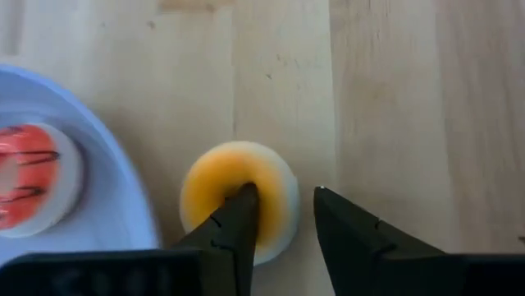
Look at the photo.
Fill the blank with right or left so the sentence is incorrect for the camera view: 'The gripper is not to the ___ of the pale iced donut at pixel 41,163.' -> right
Is the pale iced donut's pixel x-coordinate greater than half the image width? -> no
For the slowest grab of the lilac plate at pixel 108,224, should the gripper parked at the left or right edge of the picture be used? -> right
Scanning the photo from its left edge to its right, does the centre come after or before the lilac plate at pixel 108,224? -> after
